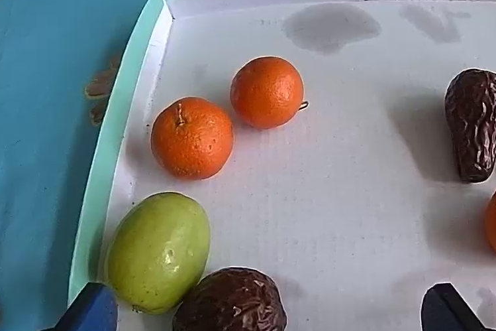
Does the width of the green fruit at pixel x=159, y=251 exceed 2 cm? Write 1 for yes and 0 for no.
1
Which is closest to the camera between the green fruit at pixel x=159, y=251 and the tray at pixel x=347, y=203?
the green fruit
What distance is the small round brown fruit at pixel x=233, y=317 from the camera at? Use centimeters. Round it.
13 cm
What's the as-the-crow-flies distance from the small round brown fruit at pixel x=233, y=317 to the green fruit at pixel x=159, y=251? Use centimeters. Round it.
4 cm
